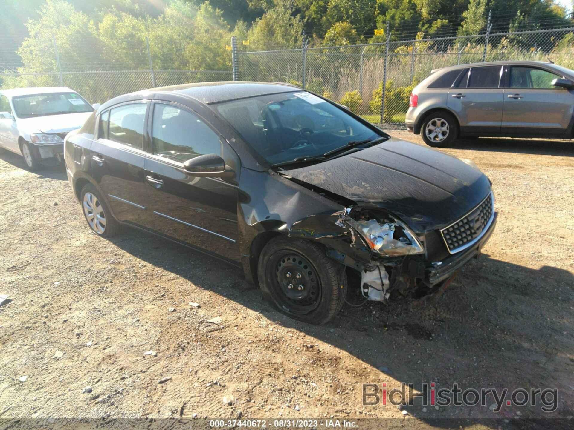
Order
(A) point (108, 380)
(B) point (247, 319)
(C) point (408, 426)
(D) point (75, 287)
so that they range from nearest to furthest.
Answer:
(C) point (408, 426)
(A) point (108, 380)
(B) point (247, 319)
(D) point (75, 287)

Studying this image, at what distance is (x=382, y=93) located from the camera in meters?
12.4

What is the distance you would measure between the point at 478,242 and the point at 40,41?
67.7 feet

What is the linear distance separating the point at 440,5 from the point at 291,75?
30.1 metres

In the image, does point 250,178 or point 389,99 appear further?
point 389,99

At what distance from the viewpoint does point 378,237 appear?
2.76 meters

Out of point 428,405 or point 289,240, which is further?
point 289,240

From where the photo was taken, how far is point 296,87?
15.1 ft

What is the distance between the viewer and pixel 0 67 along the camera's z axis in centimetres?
2748

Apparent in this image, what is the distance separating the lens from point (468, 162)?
383 cm

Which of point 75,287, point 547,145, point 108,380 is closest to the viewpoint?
point 108,380

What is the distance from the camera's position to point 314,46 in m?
30.7

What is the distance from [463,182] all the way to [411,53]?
46.4ft

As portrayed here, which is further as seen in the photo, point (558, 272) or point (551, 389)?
point (558, 272)

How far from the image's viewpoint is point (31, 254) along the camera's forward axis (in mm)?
4922

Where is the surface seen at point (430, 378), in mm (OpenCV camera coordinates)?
(929, 1058, 2729)

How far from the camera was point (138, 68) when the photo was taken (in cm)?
1939

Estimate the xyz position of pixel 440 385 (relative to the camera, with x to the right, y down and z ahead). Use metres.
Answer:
(0.97, 1.08, 2.66)

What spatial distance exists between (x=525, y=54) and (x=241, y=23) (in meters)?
25.3

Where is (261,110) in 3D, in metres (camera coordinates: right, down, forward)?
(-0.23, -0.95, 3.85)

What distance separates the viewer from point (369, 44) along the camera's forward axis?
485 inches

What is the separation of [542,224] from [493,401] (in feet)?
10.4

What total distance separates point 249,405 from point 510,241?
340cm
